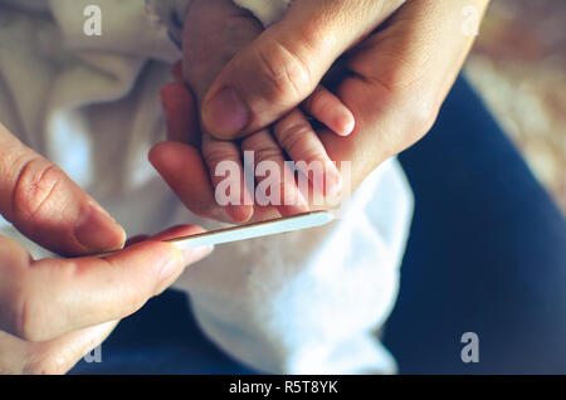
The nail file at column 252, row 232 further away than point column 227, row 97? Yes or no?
no
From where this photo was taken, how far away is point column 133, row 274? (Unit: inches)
That's 9.0 inches.
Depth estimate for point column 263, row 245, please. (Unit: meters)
Maybe 0.319 meters.
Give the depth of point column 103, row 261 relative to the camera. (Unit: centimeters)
It's 22.8 centimeters away.
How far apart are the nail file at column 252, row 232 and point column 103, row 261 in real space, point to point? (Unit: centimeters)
Estimated: 4.7 centimeters.
